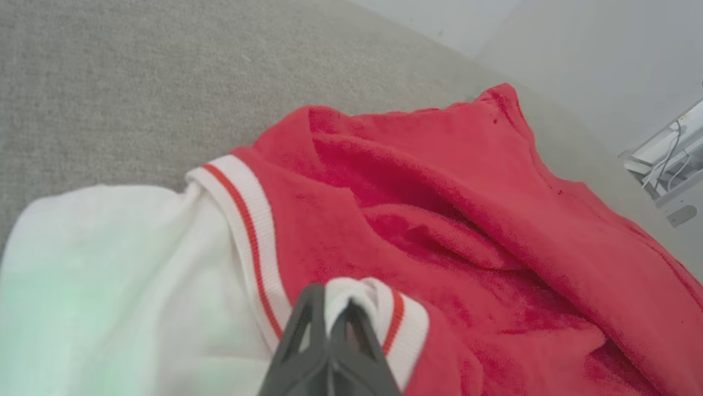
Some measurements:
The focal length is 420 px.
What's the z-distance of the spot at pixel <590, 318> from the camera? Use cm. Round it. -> 20 cm
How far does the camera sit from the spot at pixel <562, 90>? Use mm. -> 985 mm
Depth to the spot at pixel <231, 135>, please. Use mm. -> 174 mm
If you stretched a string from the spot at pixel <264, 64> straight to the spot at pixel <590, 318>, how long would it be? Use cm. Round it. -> 20 cm
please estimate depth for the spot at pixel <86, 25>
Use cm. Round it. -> 17 cm
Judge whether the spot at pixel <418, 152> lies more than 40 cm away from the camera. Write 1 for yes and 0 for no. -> 0
